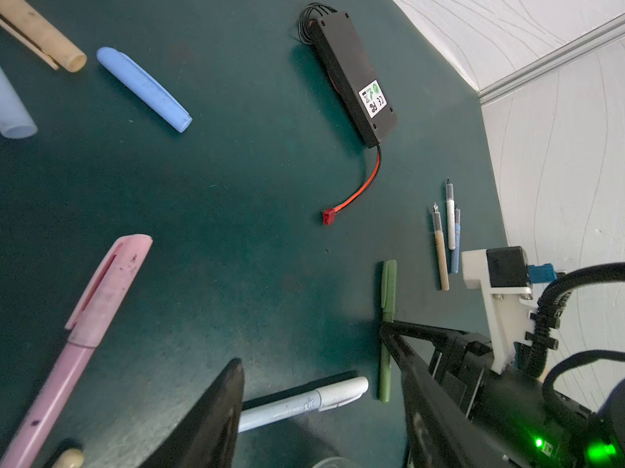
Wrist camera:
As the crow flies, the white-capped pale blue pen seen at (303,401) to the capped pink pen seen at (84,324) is 14.9 cm.
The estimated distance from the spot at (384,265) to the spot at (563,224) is 56.2 cm.
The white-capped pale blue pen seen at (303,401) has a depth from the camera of 20.6 cm.
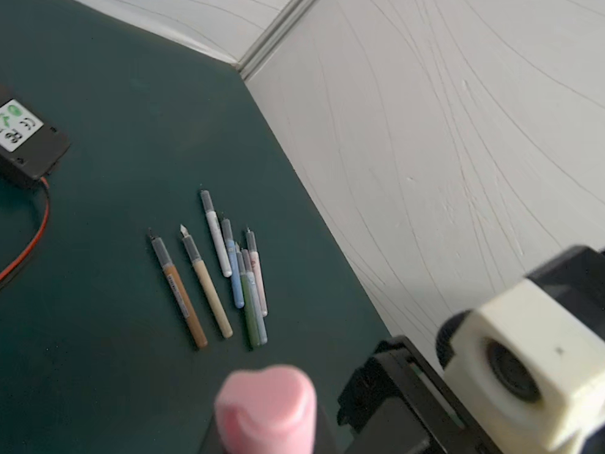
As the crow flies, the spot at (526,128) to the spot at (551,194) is 9.8 cm.
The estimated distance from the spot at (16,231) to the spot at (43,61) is 21.9 cm.
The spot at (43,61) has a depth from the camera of 42.1 cm.
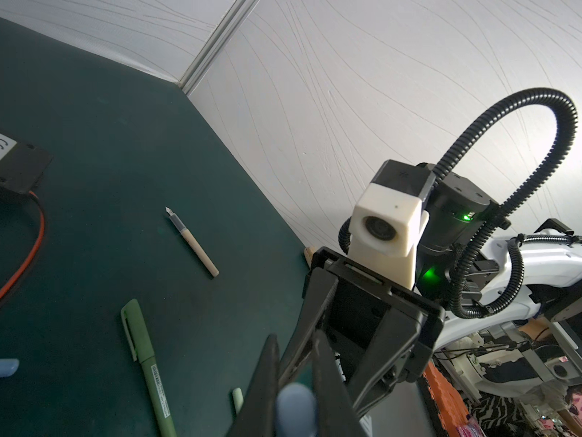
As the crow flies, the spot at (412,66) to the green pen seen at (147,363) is 74.5 cm.
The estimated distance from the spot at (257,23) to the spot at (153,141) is 45.7 cm.
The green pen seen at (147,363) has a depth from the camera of 23.5 cm.
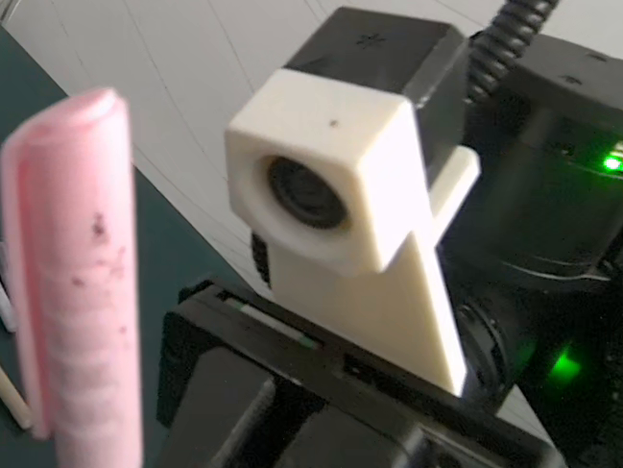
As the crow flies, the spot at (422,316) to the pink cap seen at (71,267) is 10.1 cm.
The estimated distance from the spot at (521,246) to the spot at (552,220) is 1.1 cm.
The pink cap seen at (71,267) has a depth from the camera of 7.4 cm.
